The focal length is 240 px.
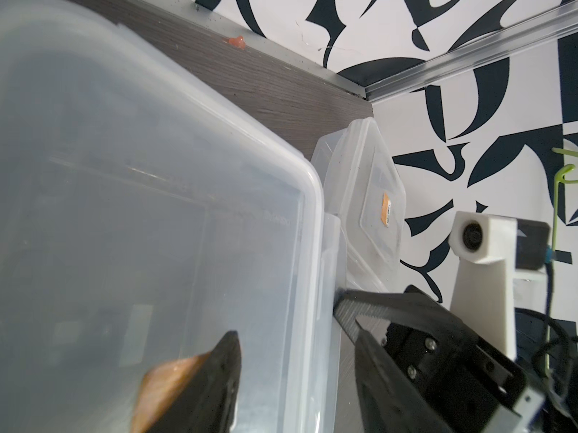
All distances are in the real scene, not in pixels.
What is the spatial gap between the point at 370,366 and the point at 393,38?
0.457 metres

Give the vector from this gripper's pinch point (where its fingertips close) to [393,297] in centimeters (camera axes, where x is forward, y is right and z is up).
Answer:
(5.7, 6.5, 0.0)

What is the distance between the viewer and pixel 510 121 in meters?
0.431

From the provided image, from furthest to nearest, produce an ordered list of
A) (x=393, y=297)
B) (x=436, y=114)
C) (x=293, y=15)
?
(x=436, y=114) → (x=293, y=15) → (x=393, y=297)

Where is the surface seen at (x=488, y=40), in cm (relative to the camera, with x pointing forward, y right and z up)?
(41.4, 35.4, 29.4)

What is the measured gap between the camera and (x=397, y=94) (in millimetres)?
537

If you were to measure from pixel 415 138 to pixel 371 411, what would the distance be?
570mm

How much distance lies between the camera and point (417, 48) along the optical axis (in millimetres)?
419

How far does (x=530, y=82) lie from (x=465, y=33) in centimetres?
14.1

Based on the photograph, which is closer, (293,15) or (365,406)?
(365,406)

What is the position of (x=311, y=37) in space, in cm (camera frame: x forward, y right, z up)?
(33.2, 3.2, 23.6)

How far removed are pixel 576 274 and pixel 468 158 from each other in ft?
0.829

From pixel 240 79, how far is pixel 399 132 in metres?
0.439

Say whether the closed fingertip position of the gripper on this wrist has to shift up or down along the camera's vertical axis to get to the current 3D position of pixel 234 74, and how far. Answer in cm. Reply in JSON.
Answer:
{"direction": "up", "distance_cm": 17.8}

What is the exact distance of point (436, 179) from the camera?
0.524 meters

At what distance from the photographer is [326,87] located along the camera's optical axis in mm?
369

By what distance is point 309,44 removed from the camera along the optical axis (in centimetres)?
34.4

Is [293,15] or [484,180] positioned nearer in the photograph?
[293,15]

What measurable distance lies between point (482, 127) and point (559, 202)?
0.570 ft

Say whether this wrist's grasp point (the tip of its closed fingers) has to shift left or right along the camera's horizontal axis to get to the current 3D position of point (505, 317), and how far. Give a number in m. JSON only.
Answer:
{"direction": "right", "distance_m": 0.123}

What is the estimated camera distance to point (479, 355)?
135 millimetres

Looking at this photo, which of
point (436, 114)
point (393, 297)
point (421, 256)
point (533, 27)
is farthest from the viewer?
point (421, 256)

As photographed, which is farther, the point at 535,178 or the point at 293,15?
the point at 535,178

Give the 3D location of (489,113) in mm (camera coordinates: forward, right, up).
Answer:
(449, 381, 184)

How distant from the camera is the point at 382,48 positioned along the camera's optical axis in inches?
15.85

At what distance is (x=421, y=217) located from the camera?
0.554m

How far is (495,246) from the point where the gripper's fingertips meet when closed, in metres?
0.132
